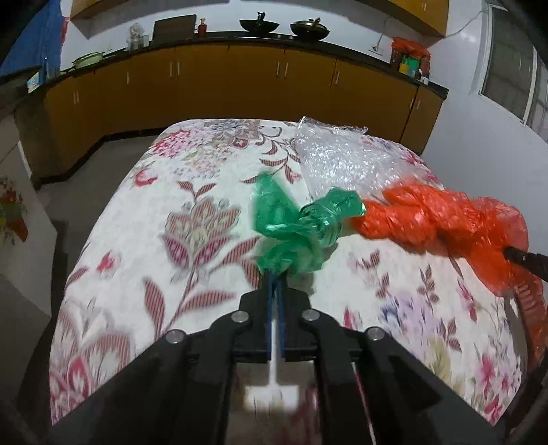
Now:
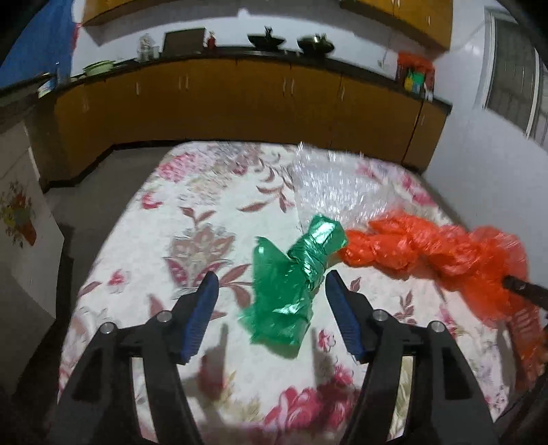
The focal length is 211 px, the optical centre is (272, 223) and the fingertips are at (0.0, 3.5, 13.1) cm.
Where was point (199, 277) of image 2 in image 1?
[201, 255]
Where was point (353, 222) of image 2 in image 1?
[367, 191]
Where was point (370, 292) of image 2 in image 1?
[391, 266]
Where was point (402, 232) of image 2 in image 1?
[418, 204]
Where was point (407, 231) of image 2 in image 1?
[423, 203]
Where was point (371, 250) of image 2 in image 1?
[387, 222]
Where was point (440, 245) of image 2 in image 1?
[458, 219]
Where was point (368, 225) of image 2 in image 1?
[382, 195]
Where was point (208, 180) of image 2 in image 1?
[206, 153]
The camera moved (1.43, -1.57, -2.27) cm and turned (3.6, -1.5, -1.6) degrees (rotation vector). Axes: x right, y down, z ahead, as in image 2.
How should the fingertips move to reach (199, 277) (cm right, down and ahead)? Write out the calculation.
In image 1: (201, 255)
Lens distortion: too large to triangulate
Estimated depth ≈ 18.0 cm
Right of the camera ≈ -6.7 cm
Down from the camera ≈ 4.9 cm
Offset = (right, down, depth) - fingertips = (-6.7, 4.9, 18.0) - (0.0, 3.5, 13.1) = (-6.7, 1.4, 4.9) cm
Would closing now pinch that exact spot? no
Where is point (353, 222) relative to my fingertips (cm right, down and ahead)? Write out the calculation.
In image 1: (367, 191)
Lens distortion: too large to triangulate
Estimated depth ≈ 24.9 cm
Right of the camera ≈ 10.0 cm
Down from the camera ≈ -0.1 cm
Offset = (right, down, depth) - fingertips = (10.0, -0.1, 24.9) - (0.0, 3.5, 13.1) = (10.0, -3.6, 11.8) cm
Would closing now pinch that exact spot? no
